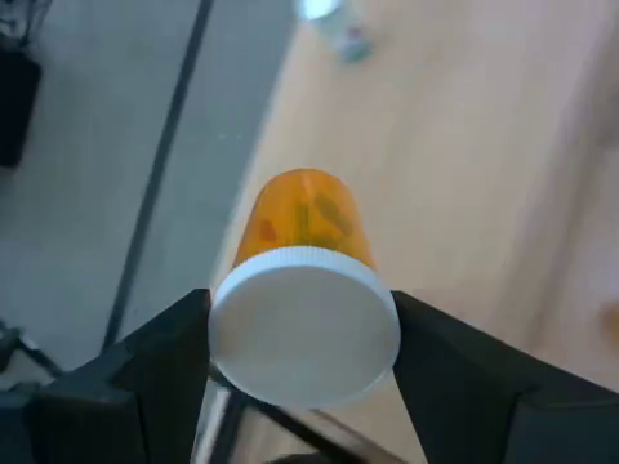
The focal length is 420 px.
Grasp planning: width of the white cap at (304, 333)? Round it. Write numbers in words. four centimetres
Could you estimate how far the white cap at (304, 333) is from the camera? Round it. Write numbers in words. nine centimetres
